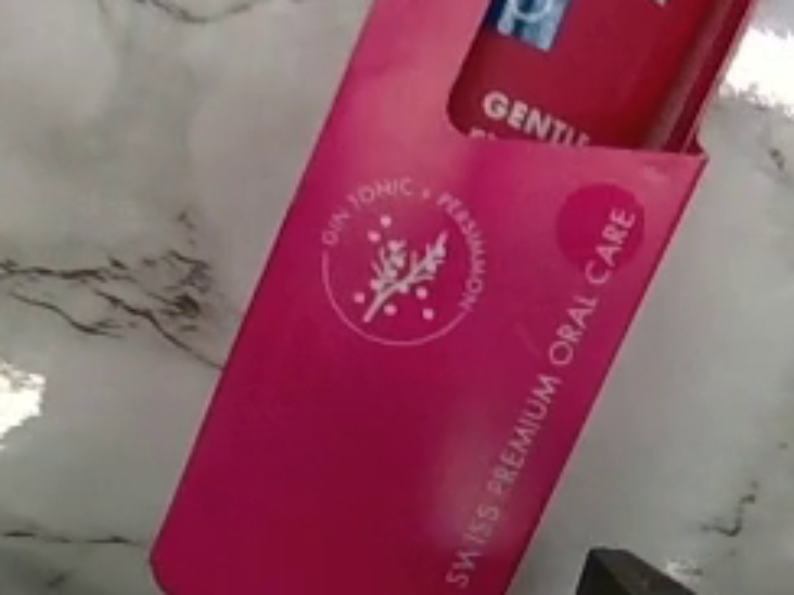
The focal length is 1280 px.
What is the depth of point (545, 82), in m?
0.126
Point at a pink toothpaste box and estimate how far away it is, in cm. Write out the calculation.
Location: (541, 219)
Opposite edges: (356, 47), (693, 184)
Apparent size = sqrt((693 - 356)**2 + (184 - 47)**2) = 364 px
Physical size ~ 3.5 cm
Distance = focal length * physical size / apparent size = 1280 * 3.5 / 364 = 12.3 cm
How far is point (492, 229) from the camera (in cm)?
12.3
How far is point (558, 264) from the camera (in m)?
0.123
